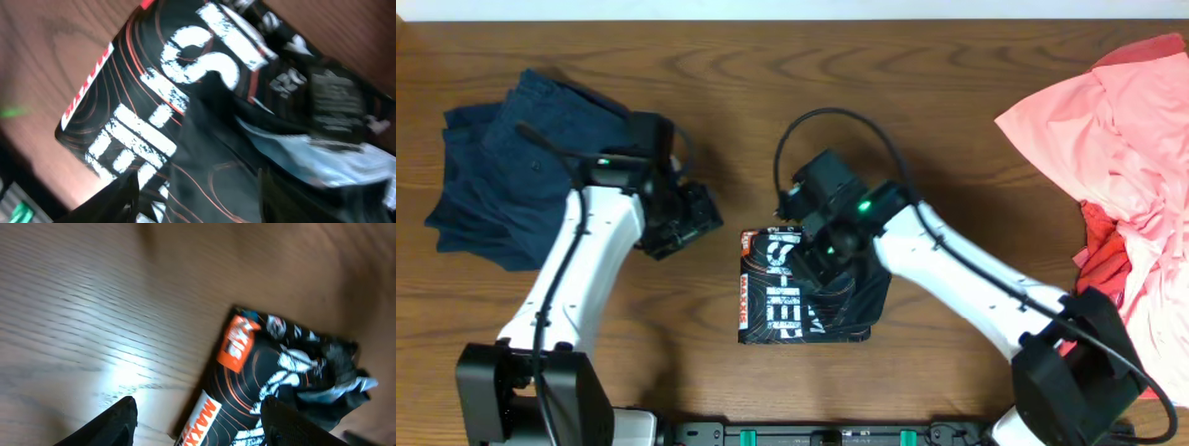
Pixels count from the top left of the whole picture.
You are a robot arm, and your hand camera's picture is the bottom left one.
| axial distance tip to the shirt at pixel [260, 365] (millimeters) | 79 |
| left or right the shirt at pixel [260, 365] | right |
